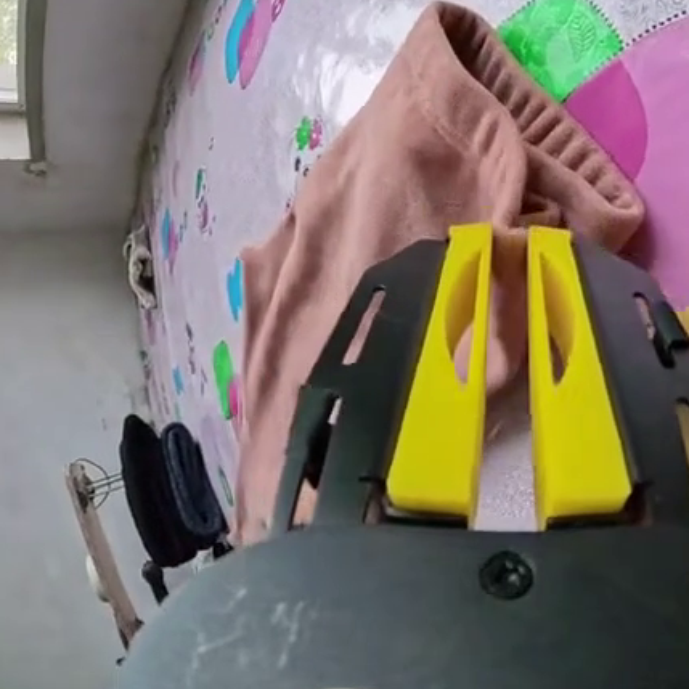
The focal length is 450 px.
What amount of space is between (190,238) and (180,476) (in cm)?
49.8

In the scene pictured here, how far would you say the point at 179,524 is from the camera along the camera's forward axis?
99.7 centimetres

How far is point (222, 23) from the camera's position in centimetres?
64.6

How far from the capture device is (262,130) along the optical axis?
48.6cm

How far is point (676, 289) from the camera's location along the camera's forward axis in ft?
0.46

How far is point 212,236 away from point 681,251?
0.68m

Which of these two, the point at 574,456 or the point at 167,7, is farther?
the point at 167,7

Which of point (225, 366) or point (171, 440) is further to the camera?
point (171, 440)

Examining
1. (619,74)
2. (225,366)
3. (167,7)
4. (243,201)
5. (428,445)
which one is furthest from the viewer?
(167,7)

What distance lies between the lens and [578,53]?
0.500 feet

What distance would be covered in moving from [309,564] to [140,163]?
5.824ft

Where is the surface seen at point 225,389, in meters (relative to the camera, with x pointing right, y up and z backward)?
(-0.192, -0.075, -0.748)

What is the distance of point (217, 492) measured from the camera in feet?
3.27

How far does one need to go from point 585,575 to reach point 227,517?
1043mm

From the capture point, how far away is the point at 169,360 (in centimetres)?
126.2

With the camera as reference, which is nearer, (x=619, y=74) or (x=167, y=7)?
(x=619, y=74)

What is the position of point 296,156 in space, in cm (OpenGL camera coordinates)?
(-5.3, 17.3, -41.3)

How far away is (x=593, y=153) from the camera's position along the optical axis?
0.479 ft

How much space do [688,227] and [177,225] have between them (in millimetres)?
1005

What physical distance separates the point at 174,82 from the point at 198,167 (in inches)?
18.27

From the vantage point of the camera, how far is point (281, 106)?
1.427 feet

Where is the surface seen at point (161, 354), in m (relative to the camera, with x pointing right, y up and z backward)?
(-0.565, -0.050, -1.398)

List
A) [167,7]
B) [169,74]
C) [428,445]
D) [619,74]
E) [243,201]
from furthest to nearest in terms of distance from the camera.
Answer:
[169,74], [167,7], [243,201], [619,74], [428,445]
